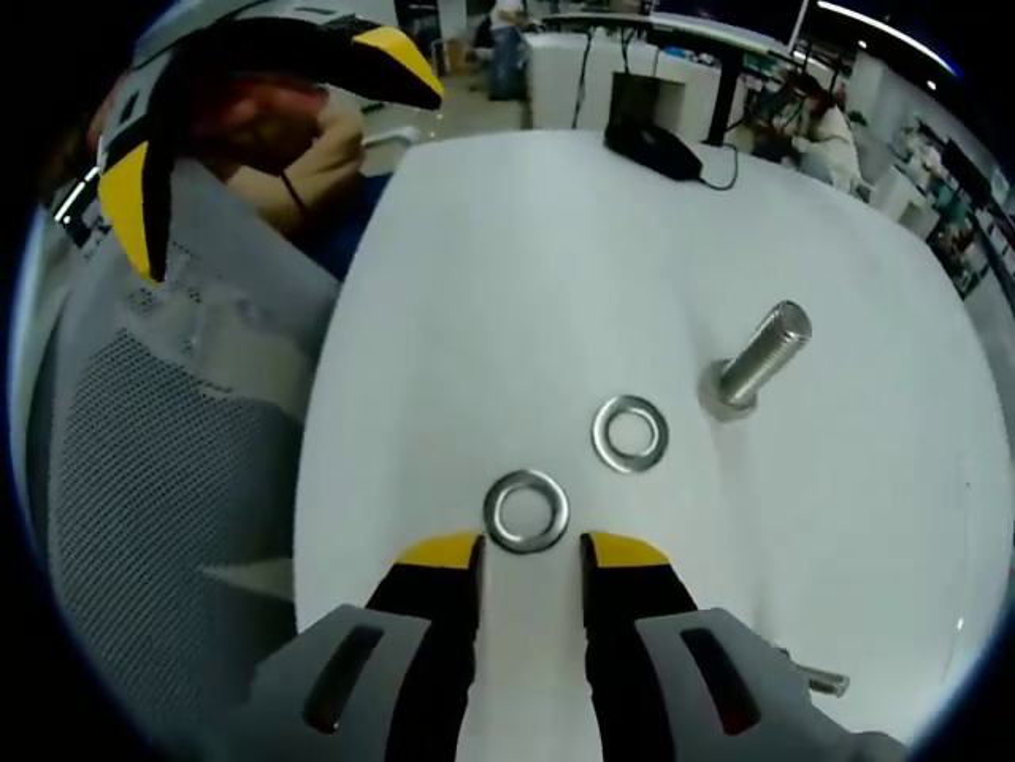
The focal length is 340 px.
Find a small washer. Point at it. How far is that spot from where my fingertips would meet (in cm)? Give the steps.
Where the fingertips would meet: at (530, 540), depth ≈ 12.5 cm
Small washer: at (519, 480), depth ≈ 14.0 cm
Forward = object depth - fingertip depth = 14.0 - 12.5 = 1.5 cm
Right of the fingertips ≈ -0.4 cm
Down from the fingertips ≈ -2.2 cm
Total distance = √(forward² + right² + down²) = √(1.5² + (-0.4)² + (-2.2)²) = 2.7 cm
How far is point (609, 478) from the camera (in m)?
0.139
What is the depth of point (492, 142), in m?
0.298
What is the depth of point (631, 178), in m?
0.249
